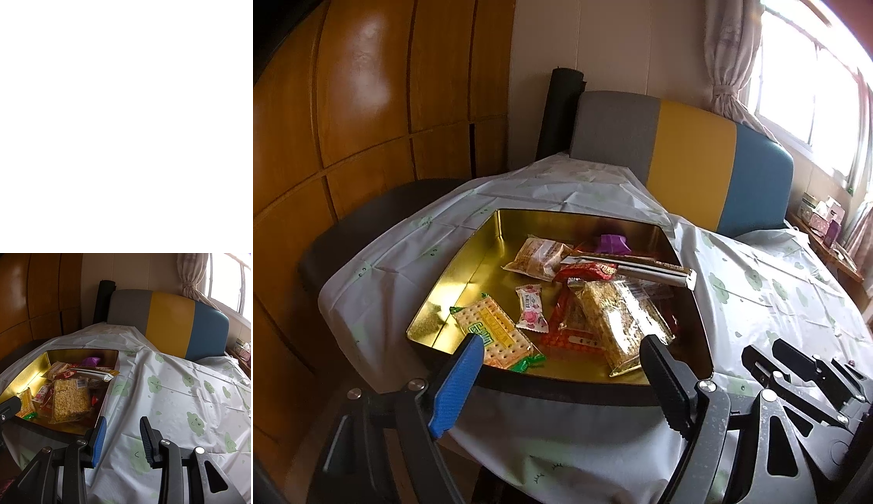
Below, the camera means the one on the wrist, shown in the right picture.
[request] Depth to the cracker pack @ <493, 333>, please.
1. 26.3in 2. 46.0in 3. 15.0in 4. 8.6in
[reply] 4.
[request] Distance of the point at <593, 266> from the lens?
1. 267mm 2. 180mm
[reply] 1.
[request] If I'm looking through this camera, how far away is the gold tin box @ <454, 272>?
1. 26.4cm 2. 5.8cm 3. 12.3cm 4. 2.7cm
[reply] 1.
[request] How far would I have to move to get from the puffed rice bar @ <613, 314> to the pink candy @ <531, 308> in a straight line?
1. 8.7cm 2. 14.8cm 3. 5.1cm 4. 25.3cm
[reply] 1.
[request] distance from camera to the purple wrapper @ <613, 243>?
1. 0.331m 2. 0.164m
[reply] 1.
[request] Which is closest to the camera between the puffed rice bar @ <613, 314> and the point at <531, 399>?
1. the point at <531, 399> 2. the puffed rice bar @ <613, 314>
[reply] 1.
